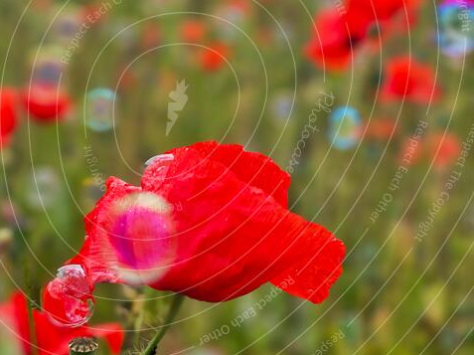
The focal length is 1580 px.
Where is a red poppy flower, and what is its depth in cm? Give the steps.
Position in the image: (208, 229)
Opposite edges: (86, 217), (343, 245)
Apparent span = sqrt((343 - 86)^2 + (245 - 217)^2) = 259 px
Real span ≈ 7.1 cm
Depth = focal length * real span / apparent span = 1580 * 7.1 / 259 = 43.3 cm
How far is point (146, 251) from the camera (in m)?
0.44
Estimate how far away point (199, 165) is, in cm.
43.2
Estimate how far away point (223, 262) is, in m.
0.44
